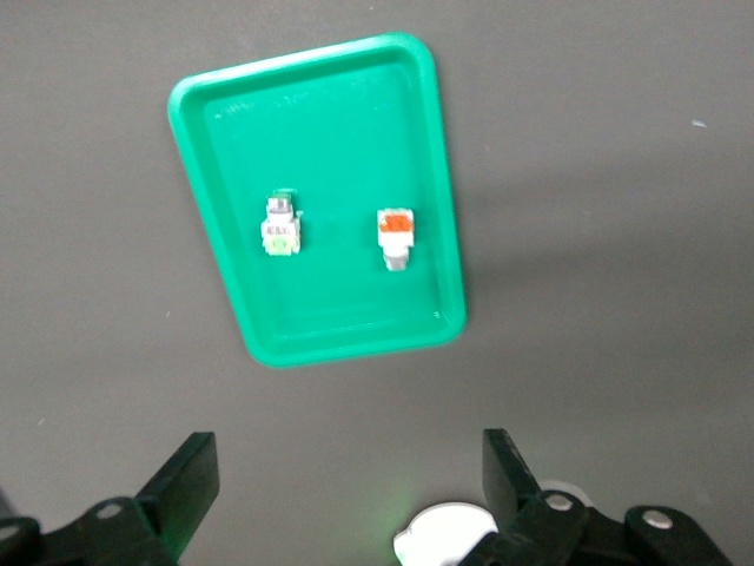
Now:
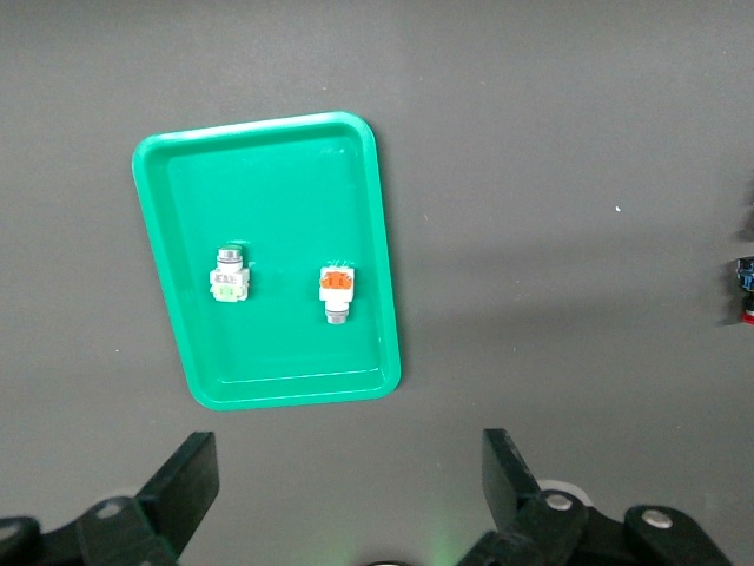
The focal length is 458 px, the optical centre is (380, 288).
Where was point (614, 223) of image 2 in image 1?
[692, 141]
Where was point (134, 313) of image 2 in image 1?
[183, 274]
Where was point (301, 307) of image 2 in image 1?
[356, 255]
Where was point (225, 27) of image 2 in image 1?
out of view
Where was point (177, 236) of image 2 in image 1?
[221, 189]
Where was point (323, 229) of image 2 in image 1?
[377, 169]
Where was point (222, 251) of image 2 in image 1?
[271, 201]
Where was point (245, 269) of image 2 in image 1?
[296, 219]
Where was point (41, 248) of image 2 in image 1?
[80, 212]
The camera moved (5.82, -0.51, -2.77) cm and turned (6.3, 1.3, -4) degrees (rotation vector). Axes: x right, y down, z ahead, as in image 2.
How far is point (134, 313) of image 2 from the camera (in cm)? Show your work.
In image 1: (183, 274)
Lens distortion: small
With the camera's turn undone = (183, 274) rotated by (-6.3, -1.3, 4) degrees = (170, 310)
Disparity in x = 170 - 134 = 36 px
Pixels from centre = 170 - 380 = -210 px
Depth = (focal length · move right - pixels from centre · move ahead) / disparity = (458 · 5.82 - (-210) · (-2.77)) / 36 = (2665.56 - 581.7) / 36 = 2083.86 / 36 = 57.9 cm
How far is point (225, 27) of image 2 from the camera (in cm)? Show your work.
In image 1: out of view, so can't triangulate
Depth ≈ 47.4 cm
